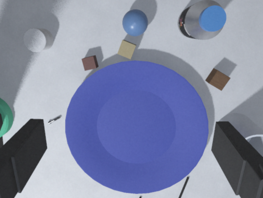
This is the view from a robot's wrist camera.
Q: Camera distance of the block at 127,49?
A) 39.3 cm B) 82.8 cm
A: A
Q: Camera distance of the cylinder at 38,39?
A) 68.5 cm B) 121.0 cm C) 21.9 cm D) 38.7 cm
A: D
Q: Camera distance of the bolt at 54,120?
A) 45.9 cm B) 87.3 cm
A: A
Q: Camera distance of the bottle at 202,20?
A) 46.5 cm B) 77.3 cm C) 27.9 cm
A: C
